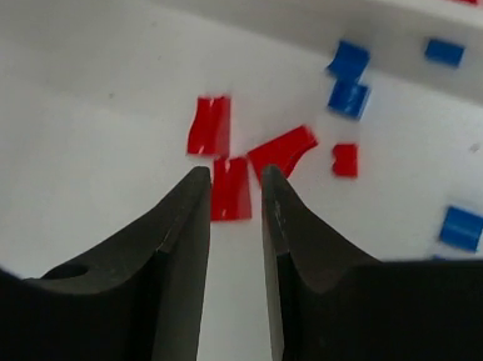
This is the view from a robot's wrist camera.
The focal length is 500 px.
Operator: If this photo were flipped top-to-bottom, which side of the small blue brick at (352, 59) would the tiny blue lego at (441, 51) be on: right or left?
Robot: Right
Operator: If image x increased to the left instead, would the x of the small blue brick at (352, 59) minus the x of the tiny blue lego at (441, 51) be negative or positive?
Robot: Positive
